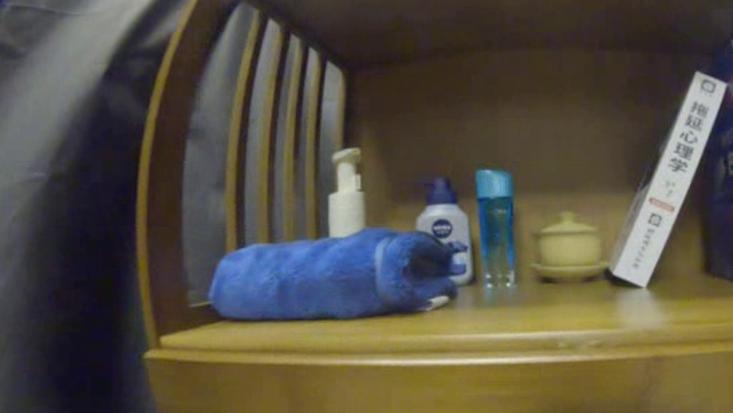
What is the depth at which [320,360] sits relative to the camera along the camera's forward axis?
0.689ft

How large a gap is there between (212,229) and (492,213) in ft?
1.520

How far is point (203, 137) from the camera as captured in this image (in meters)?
0.748

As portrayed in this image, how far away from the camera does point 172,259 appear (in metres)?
0.303

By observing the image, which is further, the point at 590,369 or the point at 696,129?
the point at 696,129

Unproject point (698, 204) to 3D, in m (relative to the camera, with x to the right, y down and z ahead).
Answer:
(0.398, -0.027, 0.432)

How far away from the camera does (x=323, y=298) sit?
0.287 meters

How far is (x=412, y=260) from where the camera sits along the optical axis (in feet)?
0.954

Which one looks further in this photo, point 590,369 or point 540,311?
point 540,311

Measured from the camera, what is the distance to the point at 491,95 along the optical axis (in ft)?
1.897

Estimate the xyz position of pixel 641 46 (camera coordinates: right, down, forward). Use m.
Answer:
(0.345, -0.291, 0.504)

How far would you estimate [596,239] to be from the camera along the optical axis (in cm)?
40.5

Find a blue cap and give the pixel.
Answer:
(440, 192)

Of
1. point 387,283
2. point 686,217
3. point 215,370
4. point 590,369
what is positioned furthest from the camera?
point 686,217

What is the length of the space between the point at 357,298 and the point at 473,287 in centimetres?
21.1

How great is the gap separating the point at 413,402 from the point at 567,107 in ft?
1.645

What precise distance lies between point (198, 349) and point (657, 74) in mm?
639

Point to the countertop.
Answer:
(574,321)

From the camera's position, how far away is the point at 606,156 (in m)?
0.508
